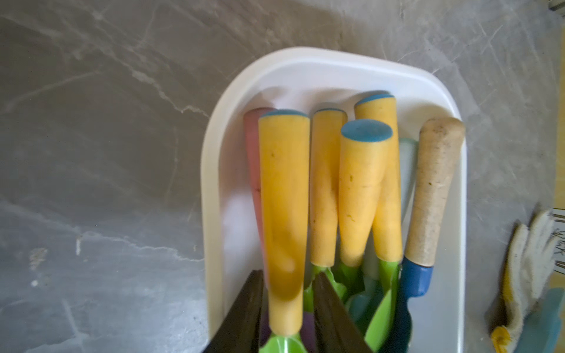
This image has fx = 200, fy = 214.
Please verify whether the lens is less than 7 centimeters from pixel (336, 182).
nope
What's the distance from my viewpoint to pixel (347, 281)?
13.8 centimeters
How far away from the viewer does pixel (203, 14) sit?
12.6 centimeters
If I'm looking through this camera, how far away is pixel (164, 204)?
12.3 centimeters
